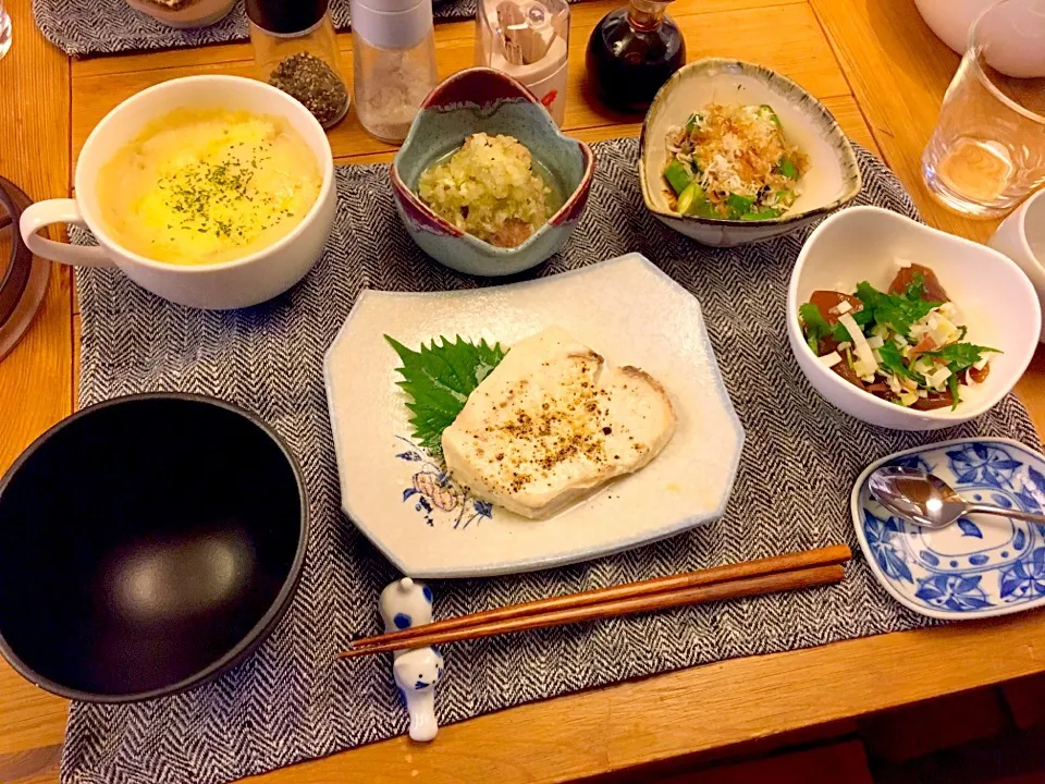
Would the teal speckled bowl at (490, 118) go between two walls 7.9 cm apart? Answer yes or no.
No.

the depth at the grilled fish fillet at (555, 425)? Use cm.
About 52.5 cm.

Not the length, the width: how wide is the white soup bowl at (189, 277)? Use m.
Around 0.106 m, I'd say.

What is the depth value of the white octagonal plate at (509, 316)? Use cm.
Around 55.6 cm.

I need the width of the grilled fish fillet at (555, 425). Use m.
I'd say 0.078 m.

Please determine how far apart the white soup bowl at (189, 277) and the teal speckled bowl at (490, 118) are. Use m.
I get 0.185 m.

